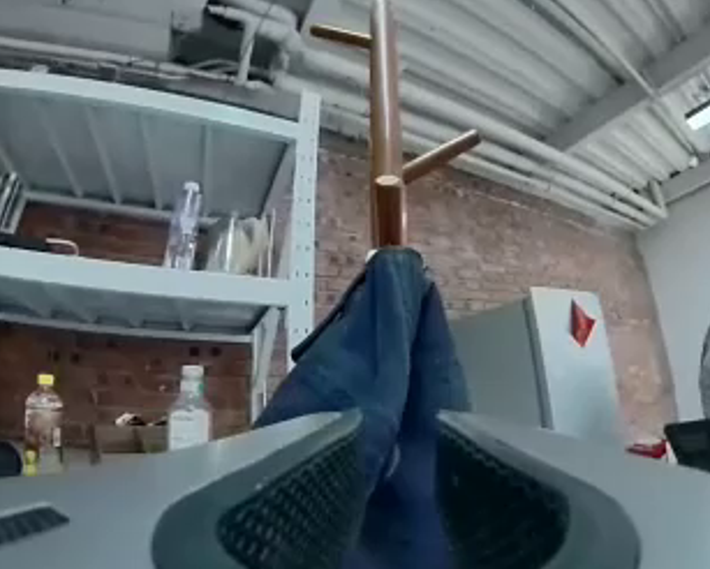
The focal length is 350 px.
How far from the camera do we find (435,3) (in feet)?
4.363

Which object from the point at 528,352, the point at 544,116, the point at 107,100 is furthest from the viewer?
the point at 544,116

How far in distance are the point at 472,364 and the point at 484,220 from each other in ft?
3.407

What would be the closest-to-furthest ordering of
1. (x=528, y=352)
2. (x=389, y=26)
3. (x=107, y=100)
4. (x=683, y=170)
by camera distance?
(x=389, y=26) < (x=107, y=100) < (x=528, y=352) < (x=683, y=170)

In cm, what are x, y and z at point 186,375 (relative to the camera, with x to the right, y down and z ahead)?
(-32.7, 17.9, 65.2)

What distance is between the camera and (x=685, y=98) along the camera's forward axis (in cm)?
160.0

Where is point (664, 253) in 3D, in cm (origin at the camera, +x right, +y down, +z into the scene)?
(307.7, -24.9, 267.7)

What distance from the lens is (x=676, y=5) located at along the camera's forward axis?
3.378 ft

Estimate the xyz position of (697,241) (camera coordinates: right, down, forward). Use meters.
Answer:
(3.229, -0.335, 2.373)

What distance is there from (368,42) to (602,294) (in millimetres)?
2815

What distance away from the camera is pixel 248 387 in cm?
124.3

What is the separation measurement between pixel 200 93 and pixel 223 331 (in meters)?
1.095

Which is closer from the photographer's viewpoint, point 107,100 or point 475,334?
point 107,100

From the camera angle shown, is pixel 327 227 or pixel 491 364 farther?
pixel 327 227

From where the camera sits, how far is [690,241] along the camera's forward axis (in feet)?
7.992

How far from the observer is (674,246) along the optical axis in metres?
2.587

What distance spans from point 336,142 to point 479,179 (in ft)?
3.298

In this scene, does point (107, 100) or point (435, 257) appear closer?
point (107, 100)

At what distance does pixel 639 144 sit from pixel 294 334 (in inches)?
122.29

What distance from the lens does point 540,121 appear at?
6.778 ft

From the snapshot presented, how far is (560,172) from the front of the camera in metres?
2.088

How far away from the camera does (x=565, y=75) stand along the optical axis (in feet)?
5.451

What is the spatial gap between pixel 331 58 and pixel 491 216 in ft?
4.449
